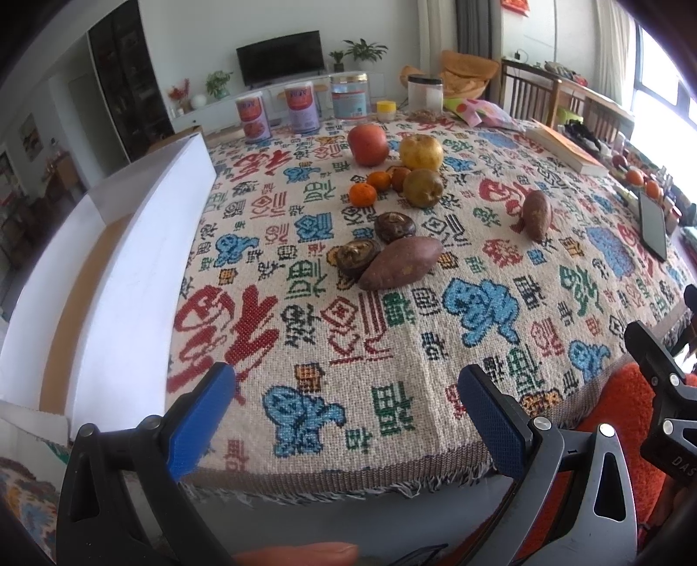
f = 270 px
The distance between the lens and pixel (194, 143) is 34.5 centimeters.
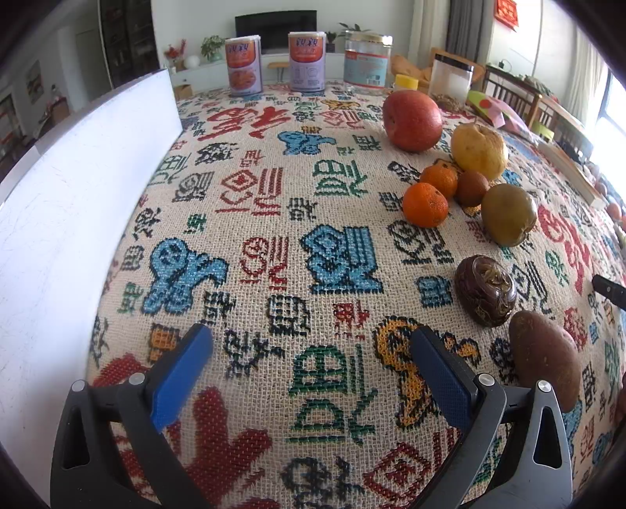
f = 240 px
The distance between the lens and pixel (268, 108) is 30.2 centimeters.
